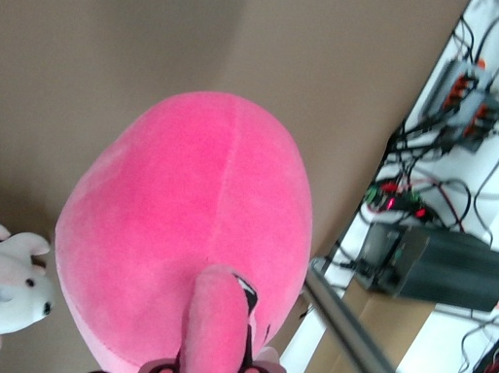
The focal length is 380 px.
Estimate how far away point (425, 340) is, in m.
0.90
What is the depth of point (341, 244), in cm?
71.8
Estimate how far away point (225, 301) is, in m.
0.13
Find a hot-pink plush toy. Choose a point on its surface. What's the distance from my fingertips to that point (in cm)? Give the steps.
Where the fingertips would meet: pixel (219, 362), depth: about 16.4 cm
Hot-pink plush toy: pixel (187, 246), depth: about 15.7 cm
Forward = object depth - fingertip depth = 15.7 - 16.4 = -0.7 cm
Right of the fingertips: about -1.3 cm
Down from the fingertips: about -5.1 cm
Total distance = sqrt(forward^2 + right^2 + down^2) = sqrt((-0.7)^2 + (-1.3)^2 + (-5.1)^2) = 5.3 cm
